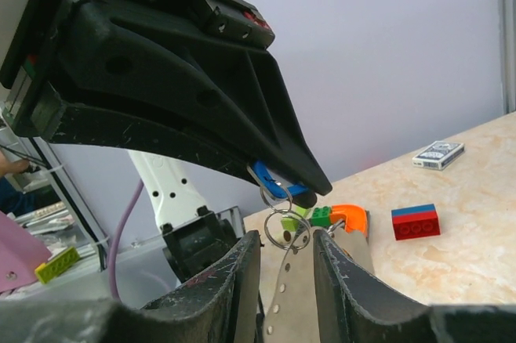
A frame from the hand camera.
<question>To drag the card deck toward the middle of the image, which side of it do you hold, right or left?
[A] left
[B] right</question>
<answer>A</answer>
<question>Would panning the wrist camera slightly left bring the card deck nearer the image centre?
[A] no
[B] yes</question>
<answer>A</answer>
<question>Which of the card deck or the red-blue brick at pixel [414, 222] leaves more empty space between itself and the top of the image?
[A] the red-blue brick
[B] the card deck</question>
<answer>A</answer>
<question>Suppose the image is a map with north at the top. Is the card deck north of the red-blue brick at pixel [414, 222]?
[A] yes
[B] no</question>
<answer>A</answer>
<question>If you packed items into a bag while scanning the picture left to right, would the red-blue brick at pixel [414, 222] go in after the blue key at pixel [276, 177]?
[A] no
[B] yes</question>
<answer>B</answer>
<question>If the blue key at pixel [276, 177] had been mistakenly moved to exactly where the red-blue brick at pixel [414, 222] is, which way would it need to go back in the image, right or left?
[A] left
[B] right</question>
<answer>A</answer>
